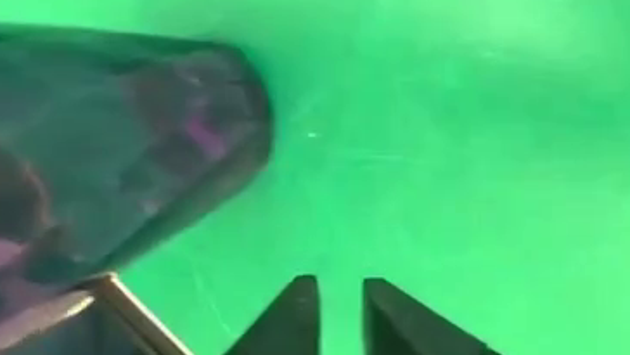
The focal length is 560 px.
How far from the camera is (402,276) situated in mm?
206

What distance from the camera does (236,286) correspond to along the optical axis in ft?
0.811

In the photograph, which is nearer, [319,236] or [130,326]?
[319,236]

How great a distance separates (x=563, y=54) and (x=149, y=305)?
0.216 m

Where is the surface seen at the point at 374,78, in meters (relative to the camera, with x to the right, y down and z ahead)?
(0.020, -0.033, 0.192)

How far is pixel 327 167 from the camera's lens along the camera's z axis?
20.9 cm

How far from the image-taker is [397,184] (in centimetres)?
19.8

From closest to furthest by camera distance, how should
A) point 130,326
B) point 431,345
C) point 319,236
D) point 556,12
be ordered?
point 431,345 → point 556,12 → point 319,236 → point 130,326

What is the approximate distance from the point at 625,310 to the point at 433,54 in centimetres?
9.9

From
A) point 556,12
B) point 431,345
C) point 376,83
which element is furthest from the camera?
point 376,83

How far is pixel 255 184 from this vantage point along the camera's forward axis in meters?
0.227

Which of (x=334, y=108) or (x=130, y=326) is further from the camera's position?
(x=130, y=326)

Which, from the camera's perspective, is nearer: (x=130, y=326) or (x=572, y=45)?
(x=572, y=45)

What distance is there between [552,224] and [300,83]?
0.321 feet

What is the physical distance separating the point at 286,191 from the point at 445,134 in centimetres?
6.8

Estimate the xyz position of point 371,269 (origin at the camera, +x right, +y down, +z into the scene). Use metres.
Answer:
(0.021, 0.035, 0.212)

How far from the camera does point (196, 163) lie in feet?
0.559

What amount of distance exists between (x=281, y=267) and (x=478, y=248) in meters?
0.082

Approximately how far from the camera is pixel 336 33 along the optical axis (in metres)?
0.194

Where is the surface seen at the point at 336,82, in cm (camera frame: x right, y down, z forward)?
(0.7, -3.3, 19.9)

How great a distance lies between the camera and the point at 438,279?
0.655 feet

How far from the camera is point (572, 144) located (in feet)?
0.551
